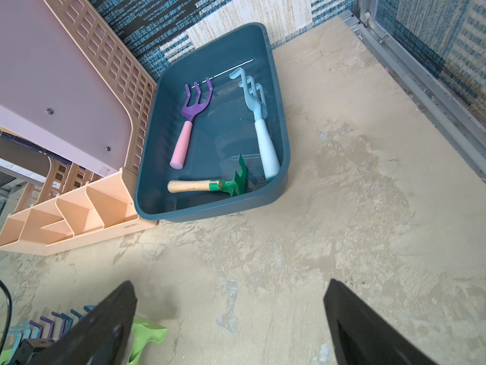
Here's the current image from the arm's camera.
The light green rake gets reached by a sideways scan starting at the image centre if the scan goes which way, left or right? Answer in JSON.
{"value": "left"}
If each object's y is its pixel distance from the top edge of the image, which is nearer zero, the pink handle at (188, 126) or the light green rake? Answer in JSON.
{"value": "the pink handle"}
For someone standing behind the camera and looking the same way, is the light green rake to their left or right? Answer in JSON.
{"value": "left"}
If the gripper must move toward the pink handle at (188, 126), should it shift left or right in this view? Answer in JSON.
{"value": "left"}
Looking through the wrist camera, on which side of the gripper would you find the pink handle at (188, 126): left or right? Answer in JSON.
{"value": "left"}
